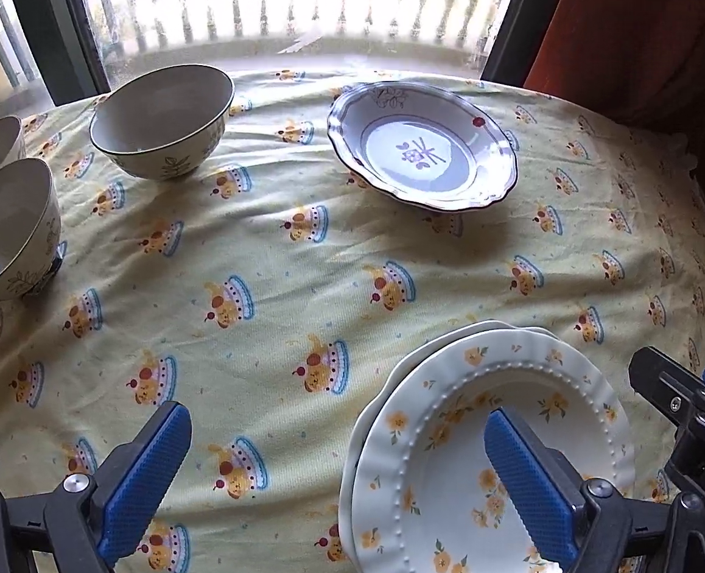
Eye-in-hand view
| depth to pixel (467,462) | 20 cm |
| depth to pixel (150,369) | 22 cm |
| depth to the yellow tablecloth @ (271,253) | 28 cm |
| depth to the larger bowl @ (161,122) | 29 cm |
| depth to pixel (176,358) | 23 cm |
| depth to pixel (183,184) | 30 cm |
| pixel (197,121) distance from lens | 29 cm |
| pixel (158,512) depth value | 18 cm |
